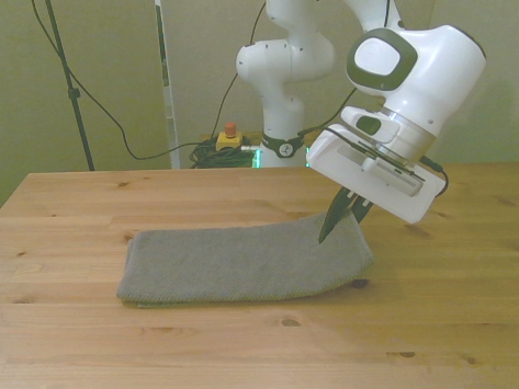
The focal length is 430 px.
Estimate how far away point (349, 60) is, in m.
0.640
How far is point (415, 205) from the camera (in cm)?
64.2
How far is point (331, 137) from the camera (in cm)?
61.2
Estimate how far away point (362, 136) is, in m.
0.606
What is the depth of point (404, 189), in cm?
63.6
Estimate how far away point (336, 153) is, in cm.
62.5
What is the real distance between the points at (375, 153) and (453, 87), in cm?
12.7
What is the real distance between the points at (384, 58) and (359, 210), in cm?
22.1
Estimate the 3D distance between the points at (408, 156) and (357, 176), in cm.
7.5
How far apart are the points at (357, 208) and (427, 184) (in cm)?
10.4
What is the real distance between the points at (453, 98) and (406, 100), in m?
0.057
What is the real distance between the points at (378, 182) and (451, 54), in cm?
19.1
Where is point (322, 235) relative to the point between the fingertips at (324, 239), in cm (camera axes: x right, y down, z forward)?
-0.6, -0.8, -0.8
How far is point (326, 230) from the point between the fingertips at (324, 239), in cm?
2.3
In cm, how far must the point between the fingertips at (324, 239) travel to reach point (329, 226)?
3.0
